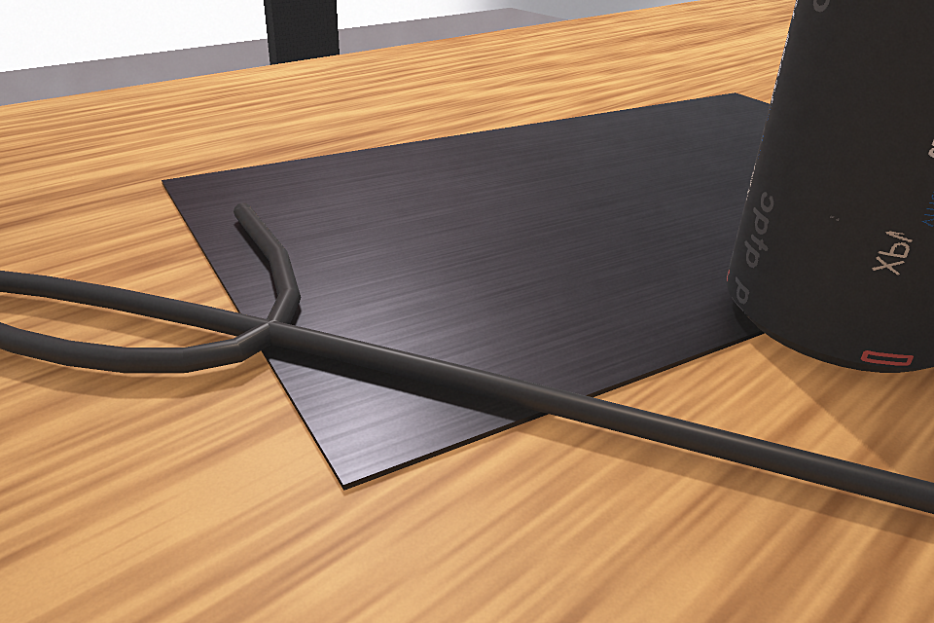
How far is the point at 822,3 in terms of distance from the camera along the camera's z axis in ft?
0.591

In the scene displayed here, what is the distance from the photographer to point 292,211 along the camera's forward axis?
0.954ft

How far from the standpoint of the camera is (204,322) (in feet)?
0.698

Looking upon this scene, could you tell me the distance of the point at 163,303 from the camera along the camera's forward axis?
216 mm

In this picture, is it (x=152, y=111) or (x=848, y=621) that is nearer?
(x=848, y=621)

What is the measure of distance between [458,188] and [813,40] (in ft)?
0.532

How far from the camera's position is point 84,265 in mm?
251

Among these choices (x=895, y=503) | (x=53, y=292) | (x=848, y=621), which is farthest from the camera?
(x=53, y=292)

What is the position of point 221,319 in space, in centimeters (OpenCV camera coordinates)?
(-7.1, 0.2, 21.1)

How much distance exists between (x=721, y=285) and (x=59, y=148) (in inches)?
12.03

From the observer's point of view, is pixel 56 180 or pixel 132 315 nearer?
pixel 132 315

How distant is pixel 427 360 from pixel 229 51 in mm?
4860

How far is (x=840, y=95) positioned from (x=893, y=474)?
9.1cm

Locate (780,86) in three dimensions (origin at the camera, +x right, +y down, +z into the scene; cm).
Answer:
(8.7, -6.2, 20.2)

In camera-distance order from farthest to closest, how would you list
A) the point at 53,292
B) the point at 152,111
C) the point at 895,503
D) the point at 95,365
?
the point at 152,111, the point at 53,292, the point at 95,365, the point at 895,503

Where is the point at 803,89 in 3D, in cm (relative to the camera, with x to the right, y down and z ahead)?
(8.8, -5.8, 19.0)

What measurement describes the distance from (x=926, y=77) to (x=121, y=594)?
0.669 ft

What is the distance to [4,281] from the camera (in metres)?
0.226

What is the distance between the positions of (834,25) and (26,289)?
0.239 metres

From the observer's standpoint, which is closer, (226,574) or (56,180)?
(226,574)

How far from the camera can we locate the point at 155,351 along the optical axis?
195mm

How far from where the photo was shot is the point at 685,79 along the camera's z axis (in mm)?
504

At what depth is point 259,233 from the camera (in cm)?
25.9
